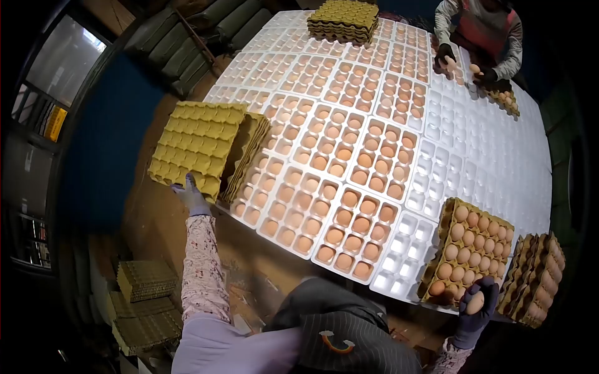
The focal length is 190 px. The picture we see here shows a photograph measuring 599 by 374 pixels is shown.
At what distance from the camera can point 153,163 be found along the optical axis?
509mm

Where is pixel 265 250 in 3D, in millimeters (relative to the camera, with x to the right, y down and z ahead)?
(-200, 513, 1421)

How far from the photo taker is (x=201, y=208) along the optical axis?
408mm

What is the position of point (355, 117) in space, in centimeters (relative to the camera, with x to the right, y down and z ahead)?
(21.4, -22.3, 59.1)

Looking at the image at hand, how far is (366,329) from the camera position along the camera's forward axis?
0.271 meters

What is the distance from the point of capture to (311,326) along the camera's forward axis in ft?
0.772

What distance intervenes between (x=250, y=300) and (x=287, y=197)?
1235 millimetres

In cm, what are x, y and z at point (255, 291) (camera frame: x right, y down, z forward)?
(-28.9, 85.8, 134.4)

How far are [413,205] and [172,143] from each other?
773mm

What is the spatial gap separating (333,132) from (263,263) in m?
1.186

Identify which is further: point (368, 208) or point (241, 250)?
point (241, 250)

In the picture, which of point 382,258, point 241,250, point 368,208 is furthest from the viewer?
point 241,250

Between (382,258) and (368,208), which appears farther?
(368,208)

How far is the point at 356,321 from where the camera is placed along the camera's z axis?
0.897 feet

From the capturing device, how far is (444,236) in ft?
1.241

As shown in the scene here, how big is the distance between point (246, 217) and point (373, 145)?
46.8cm

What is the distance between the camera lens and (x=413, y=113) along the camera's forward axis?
0.528 metres

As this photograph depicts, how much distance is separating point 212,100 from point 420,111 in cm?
87.0

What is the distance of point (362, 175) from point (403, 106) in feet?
0.984

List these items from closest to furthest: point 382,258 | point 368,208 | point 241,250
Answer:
point 382,258 < point 368,208 < point 241,250

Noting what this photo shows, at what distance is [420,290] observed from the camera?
37.1 cm

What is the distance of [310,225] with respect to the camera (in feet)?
1.893
